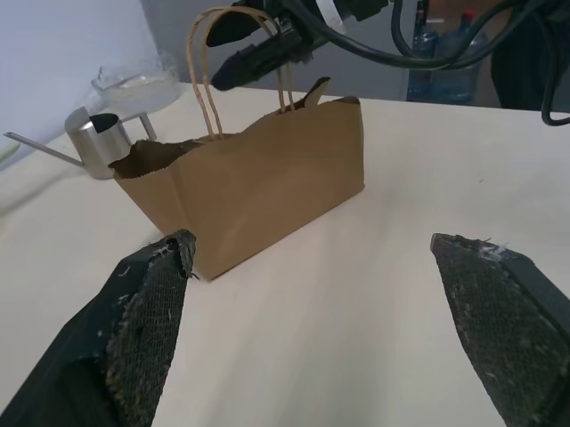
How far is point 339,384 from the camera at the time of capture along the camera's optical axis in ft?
0.823

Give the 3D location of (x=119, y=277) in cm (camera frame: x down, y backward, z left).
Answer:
(1.3, -7.1, 3.3)

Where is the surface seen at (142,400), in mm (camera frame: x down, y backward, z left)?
(36, -67, 27)

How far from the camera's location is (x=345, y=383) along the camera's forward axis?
25.1 cm

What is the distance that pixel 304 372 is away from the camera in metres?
0.261

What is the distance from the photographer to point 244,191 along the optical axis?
30.9 centimetres

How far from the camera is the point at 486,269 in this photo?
0.075 m

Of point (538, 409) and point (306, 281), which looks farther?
point (306, 281)

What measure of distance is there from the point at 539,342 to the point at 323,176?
30.1 centimetres

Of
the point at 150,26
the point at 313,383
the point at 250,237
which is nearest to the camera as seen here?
the point at 313,383

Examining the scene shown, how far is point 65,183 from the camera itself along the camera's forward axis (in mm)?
526

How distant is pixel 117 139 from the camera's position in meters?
0.499

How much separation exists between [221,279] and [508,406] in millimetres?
290

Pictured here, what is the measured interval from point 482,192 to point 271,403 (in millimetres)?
302

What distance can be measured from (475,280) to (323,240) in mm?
278

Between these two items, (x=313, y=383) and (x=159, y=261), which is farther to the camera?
(x=313, y=383)

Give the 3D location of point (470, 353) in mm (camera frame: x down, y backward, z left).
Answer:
(33, -83, -44)

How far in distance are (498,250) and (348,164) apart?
11.68 inches

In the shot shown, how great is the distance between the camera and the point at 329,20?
21.2 centimetres

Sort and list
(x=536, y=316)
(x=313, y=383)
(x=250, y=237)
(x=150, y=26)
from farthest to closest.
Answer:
(x=150, y=26) → (x=250, y=237) → (x=313, y=383) → (x=536, y=316)

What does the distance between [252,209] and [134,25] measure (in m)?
0.688

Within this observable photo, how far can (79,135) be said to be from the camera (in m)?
0.478

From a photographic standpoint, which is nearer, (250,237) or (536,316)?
(536,316)
